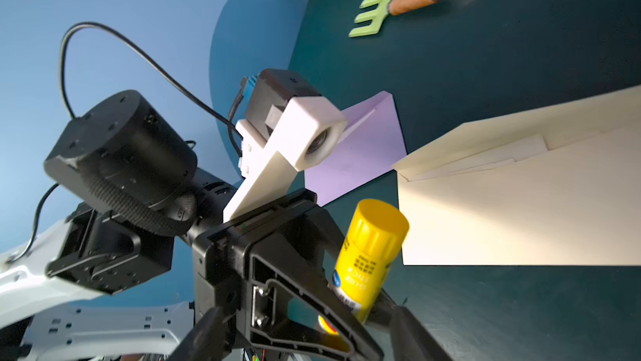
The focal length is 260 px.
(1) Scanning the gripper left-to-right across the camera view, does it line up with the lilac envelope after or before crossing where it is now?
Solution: After.
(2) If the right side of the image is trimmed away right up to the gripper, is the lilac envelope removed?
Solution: Yes.
